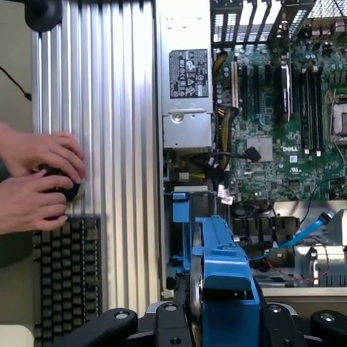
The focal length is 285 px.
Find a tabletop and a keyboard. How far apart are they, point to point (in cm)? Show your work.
Tabletop: at (114, 145), depth ≈ 55.3 cm
Keyboard: at (66, 274), depth ≈ 51.4 cm
Offset in the image plane ≈ 25.3 cm
Depth offset = 55.3 - 51.4 = 3.9 cm
Straight-line distance = √(offset in the image plane² + depth offset²) = √(25.3² + 3.9²) = 25.6 cm
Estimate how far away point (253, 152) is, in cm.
44.8
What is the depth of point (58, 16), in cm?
55.7
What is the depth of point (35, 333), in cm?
52.1
